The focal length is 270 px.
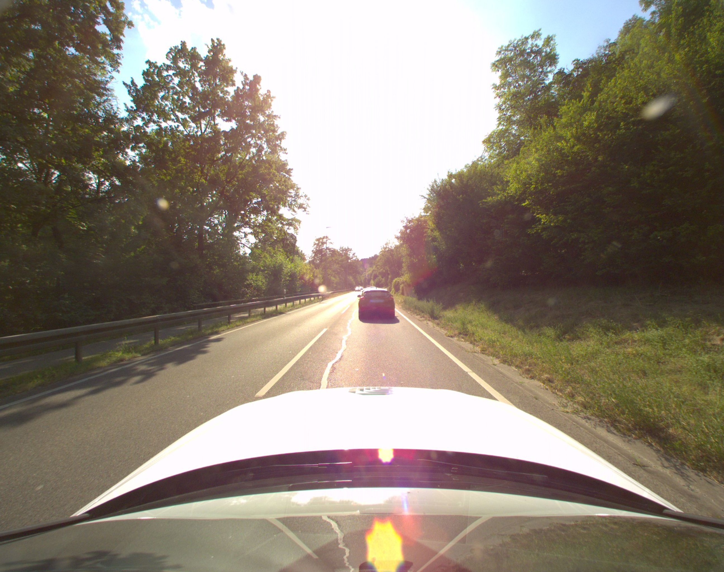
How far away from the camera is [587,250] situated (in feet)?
23.9

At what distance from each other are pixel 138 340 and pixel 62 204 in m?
4.12

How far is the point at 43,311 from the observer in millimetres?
7948

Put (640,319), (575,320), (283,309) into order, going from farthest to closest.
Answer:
(283,309), (575,320), (640,319)

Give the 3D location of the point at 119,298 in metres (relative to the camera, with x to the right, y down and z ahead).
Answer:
(-9.39, 0.53, 10.27)

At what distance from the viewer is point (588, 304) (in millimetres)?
6953

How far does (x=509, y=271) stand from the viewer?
12.9 meters

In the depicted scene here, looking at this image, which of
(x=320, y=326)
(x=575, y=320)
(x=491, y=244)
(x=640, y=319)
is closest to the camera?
(x=640, y=319)

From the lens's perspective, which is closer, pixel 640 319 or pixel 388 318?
pixel 640 319

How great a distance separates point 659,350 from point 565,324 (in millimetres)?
2531

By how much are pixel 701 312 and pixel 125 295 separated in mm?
16239

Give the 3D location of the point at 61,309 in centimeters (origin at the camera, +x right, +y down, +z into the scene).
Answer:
(-944, 77, 837)

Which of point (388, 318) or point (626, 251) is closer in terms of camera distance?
point (626, 251)

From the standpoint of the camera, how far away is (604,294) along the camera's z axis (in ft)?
23.4

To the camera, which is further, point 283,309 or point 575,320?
point 283,309

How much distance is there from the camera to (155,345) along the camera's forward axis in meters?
7.36

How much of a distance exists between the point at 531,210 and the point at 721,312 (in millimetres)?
5353

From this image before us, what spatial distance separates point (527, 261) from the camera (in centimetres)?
1128

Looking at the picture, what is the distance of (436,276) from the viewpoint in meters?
23.0

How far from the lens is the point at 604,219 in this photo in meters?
7.76

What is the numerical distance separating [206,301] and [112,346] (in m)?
7.73

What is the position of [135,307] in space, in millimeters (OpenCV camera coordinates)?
(-9335, 920, 10941)

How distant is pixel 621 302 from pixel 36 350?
11.8 metres
